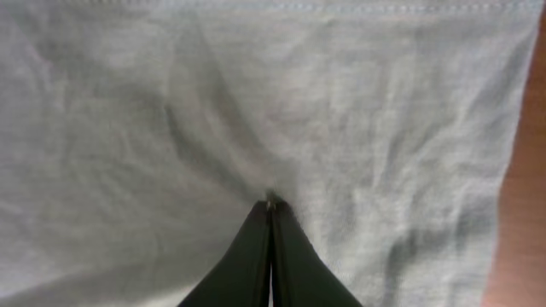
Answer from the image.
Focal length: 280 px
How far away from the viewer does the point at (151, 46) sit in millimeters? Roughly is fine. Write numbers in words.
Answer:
ninety-five millimetres
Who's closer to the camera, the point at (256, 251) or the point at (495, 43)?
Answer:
the point at (256, 251)
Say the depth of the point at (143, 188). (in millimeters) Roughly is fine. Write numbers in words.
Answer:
one hundred millimetres
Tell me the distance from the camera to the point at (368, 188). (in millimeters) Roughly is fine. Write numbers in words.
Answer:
ninety-eight millimetres
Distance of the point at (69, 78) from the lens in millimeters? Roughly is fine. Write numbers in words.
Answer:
ninety-seven millimetres
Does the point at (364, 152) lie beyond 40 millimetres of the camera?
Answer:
yes
